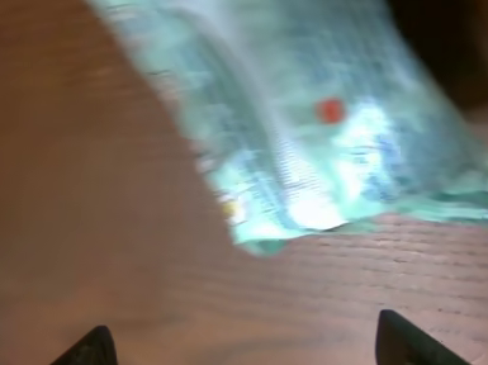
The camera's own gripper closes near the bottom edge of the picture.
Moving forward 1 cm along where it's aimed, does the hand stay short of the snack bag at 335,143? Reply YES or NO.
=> YES
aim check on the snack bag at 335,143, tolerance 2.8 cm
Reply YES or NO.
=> NO
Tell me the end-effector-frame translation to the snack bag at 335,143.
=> 2.4 cm right, then 4.3 cm up, then 2.5 cm forward
